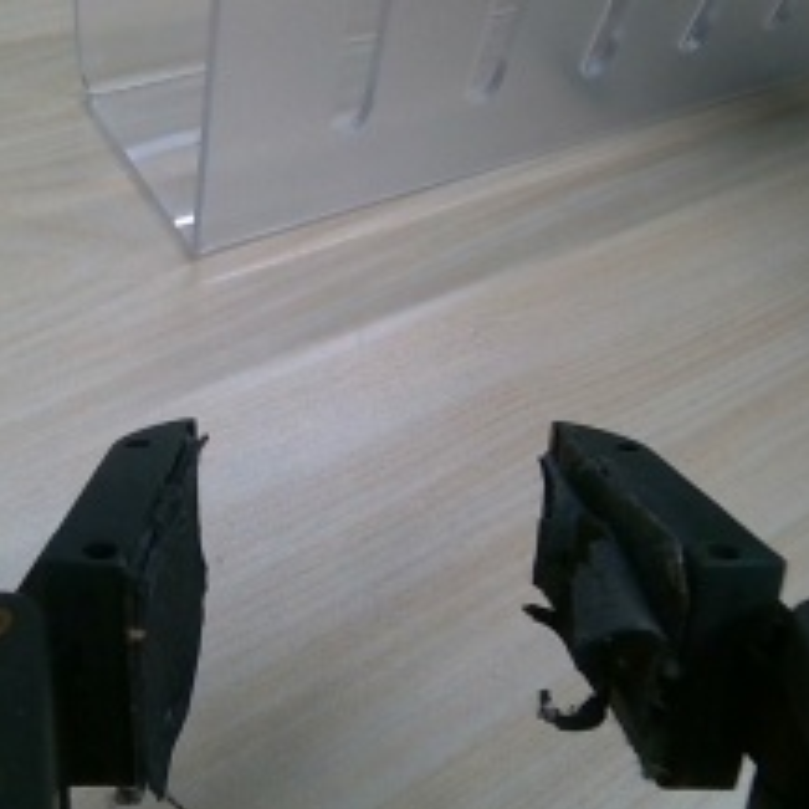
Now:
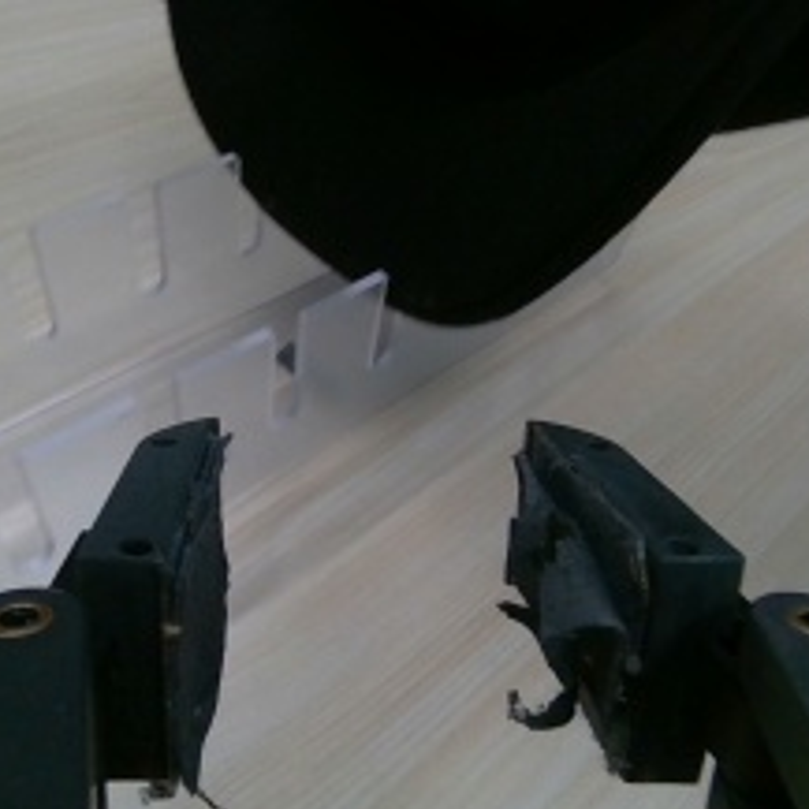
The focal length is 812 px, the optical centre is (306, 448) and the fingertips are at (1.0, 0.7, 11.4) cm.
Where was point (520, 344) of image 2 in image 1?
[798, 99]
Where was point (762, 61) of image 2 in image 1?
out of view
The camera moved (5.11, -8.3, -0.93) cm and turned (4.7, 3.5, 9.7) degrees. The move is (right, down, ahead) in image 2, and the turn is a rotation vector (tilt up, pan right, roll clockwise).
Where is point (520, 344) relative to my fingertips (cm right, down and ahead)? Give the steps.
Match in image 1: (798, 99)
Lens distortion: small
With the camera's turn undone = (798, 99) rotated by (-4.7, -3.5, -9.7) degrees = (662, 117)
Disparity in y = 117 - 344 = -227 px
Pixels from centre = 117 - 448 = -331 px
Depth = (focal length * move down - pixels from centre * move ahead) / disparity = (812 * (-8.3) - (-331) * (-0.93)) / (-227) = (-6739.6 - 307.83) / (-227) = -7047.43 / (-227) = 31.0 cm
Right of the camera = (x - centre x) * depth / focal length = (520 - 306) * 31.0 / 812 = 8.2 cm
Down from the camera = (y - centre y) * depth / focal length = (344 - 448) * 31.0 / 812 = -4.0 cm
From the fingertips = (right, down, depth) - fingertips = (8.2, -4.0, 31.0) - (1.0, 0.7, 11.4) = (7.2, -4.7, 19.6) cm
Would closing now pinch that exact spot? no
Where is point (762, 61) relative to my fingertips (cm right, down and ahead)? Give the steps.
Match in image 1: out of view, so can't triangulate
Depth by eye ~ 13.9 cm
Right of the camera = (x - centre x) * depth / focal length = (762 - 306) * 13.9 / 812 = 7.8 cm
Down from the camera = (y - centre y) * depth / focal length = (61 - 448) * 13.9 / 812 = -6.6 cm
From the fingertips = (right, down, depth) - fingertips = (7.8, -6.6, 13.9) - (1.0, 0.7, 11.4) = (6.8, -7.3, 2.5) cm
Would closing now pinch that exact spot? no
